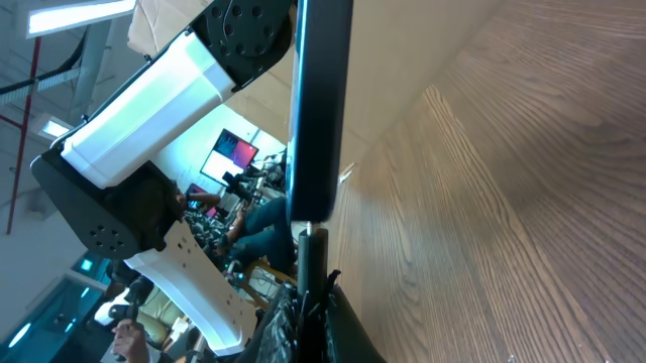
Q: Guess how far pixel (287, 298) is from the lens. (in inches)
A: I'd estimate 3.1in.
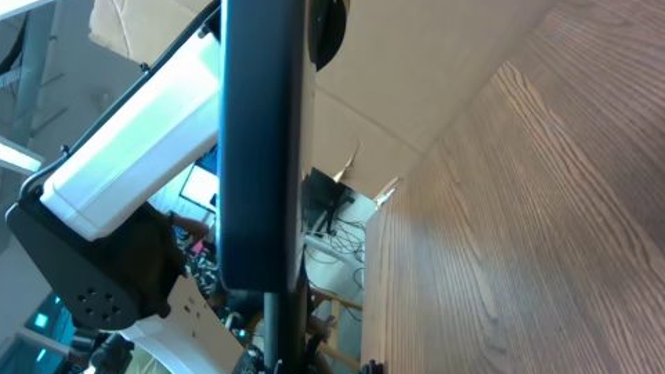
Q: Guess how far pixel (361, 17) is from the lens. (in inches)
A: I'd estimate 30.4in.
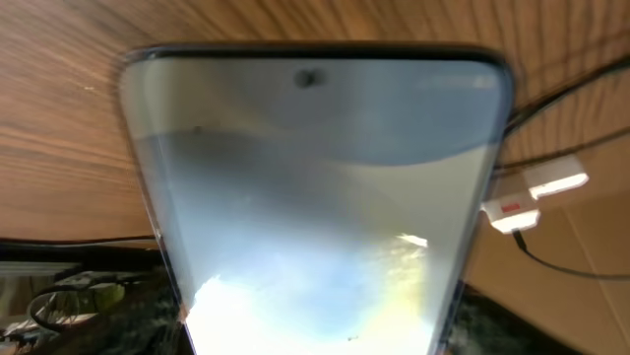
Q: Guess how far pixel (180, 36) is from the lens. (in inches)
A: I'd estimate 4.8in.
